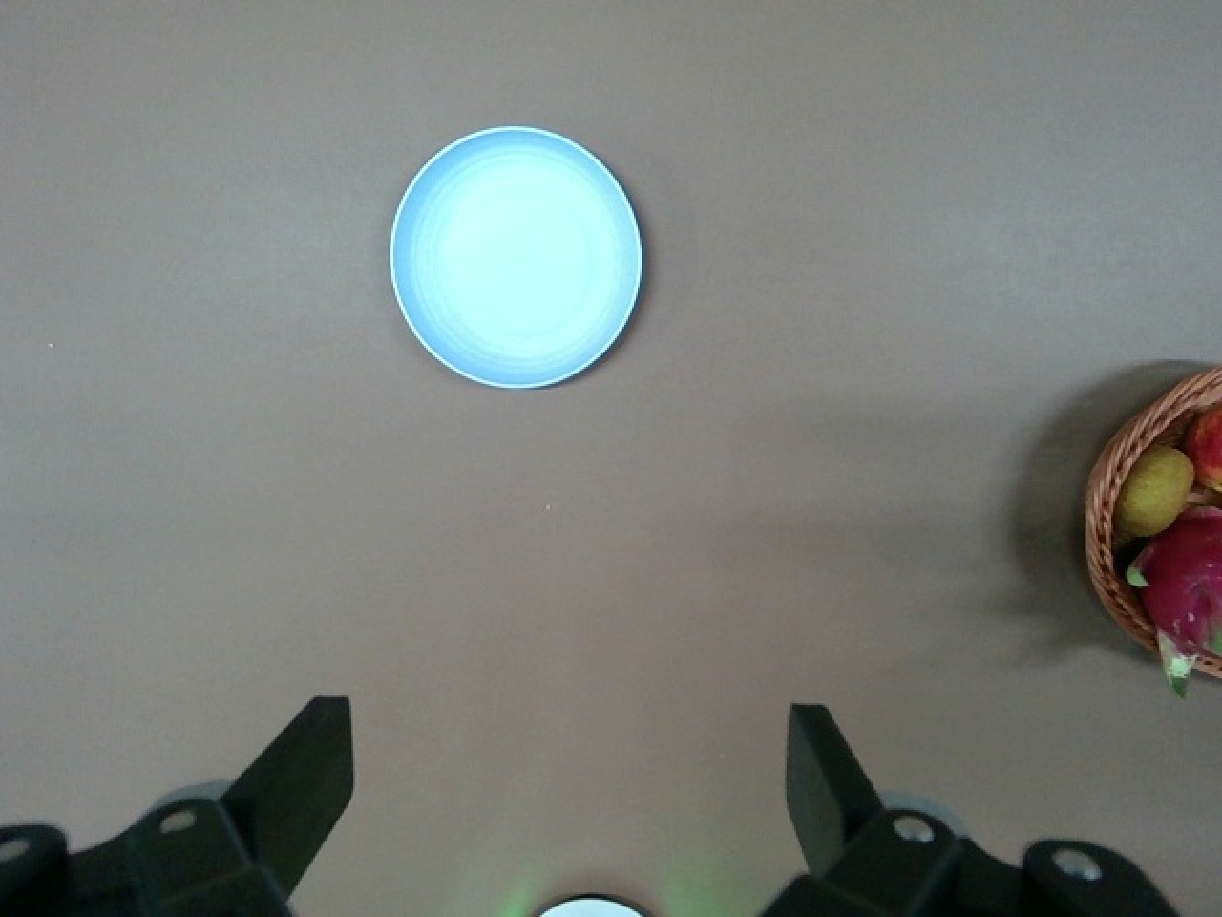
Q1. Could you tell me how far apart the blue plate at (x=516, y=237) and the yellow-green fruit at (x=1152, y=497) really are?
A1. 52.4 cm.

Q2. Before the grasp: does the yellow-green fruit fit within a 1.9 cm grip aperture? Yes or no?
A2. No.

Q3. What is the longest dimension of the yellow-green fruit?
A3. 6.9 cm.

